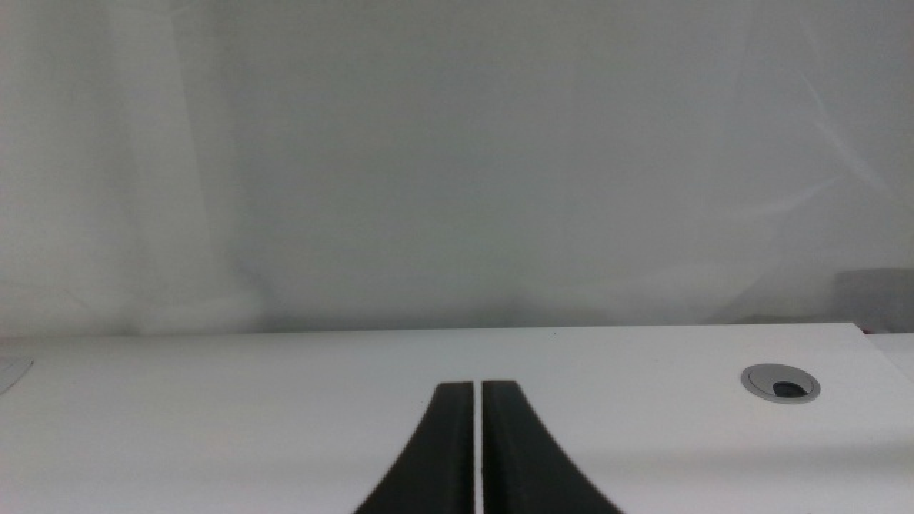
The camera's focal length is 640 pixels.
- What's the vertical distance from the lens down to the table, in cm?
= 29.4
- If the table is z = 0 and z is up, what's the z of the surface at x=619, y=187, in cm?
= 13.1
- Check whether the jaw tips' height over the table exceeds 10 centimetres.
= yes
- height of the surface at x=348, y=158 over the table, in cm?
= 17.2
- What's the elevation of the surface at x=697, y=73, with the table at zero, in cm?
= 22.8
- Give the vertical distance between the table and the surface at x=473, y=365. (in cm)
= 0.0
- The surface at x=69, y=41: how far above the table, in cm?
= 28.6
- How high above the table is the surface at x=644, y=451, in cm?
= 0.0
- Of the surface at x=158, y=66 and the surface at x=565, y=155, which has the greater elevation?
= surface at x=158, y=66
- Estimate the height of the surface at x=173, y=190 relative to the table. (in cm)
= 15.1
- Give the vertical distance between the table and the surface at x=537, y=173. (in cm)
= 14.9
